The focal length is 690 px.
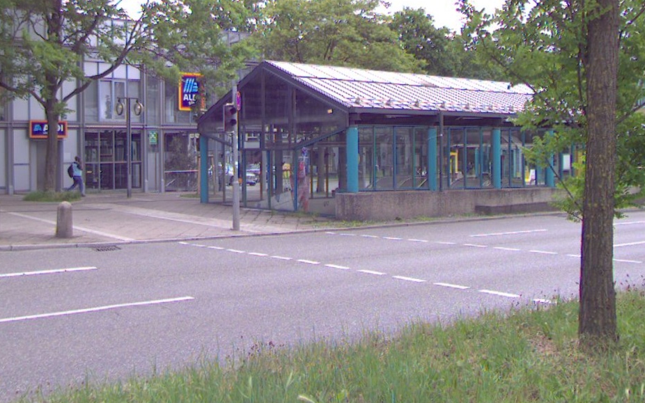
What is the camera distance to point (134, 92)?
87.8ft

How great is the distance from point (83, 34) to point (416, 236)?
16382 mm

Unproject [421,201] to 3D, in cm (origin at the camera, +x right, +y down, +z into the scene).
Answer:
(286, -3, 2112)

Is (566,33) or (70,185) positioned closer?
(566,33)

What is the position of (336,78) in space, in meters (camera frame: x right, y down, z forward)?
(0.39, -3.66, 21.32)

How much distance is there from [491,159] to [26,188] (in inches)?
647

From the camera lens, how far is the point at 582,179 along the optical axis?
4658mm

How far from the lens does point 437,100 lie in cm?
2231

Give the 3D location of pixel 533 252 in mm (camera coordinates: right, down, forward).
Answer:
(3428, 784, 12099)

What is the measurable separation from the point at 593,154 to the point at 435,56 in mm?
65498

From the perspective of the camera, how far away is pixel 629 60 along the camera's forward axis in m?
4.84

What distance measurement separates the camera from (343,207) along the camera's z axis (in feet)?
61.6

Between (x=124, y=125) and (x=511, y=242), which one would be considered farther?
(x=124, y=125)

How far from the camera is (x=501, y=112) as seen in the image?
200 inches

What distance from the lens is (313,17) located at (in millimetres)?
30580

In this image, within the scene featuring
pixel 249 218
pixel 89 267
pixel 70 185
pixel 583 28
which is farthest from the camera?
pixel 70 185

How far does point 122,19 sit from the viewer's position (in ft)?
102

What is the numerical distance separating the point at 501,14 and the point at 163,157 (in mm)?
34484

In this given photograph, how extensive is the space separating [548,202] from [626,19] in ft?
4.95

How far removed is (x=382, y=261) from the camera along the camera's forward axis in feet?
35.3

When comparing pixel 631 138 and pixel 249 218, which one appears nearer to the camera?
pixel 631 138

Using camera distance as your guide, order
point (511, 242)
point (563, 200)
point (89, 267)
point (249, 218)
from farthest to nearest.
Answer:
point (249, 218), point (511, 242), point (89, 267), point (563, 200)

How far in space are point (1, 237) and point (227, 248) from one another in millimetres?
4485
